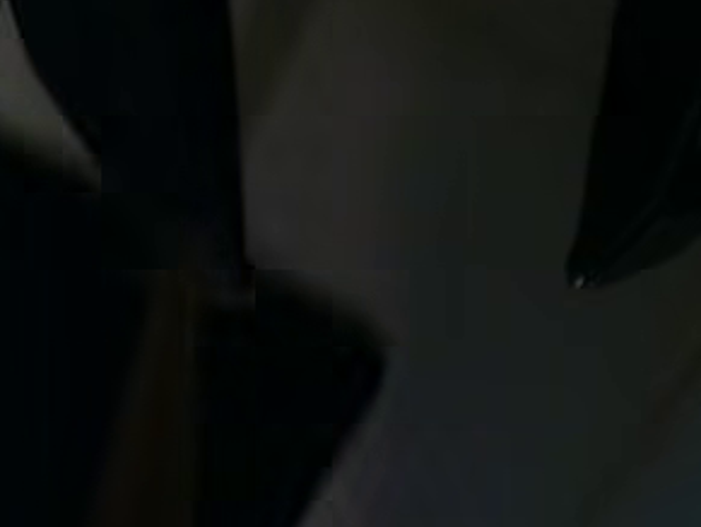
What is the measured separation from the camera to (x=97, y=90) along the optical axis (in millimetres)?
76

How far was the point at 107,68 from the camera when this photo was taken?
74mm

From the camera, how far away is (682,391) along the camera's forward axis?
774 mm

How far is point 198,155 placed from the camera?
0.083 meters

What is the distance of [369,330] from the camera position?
30.79 inches

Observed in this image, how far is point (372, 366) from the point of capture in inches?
30.40

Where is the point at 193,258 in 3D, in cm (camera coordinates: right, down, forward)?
(-1.5, 0.0, 9.0)

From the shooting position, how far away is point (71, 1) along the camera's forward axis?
2.76 inches

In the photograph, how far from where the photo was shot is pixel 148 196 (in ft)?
0.274

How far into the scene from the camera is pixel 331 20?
28.22 inches
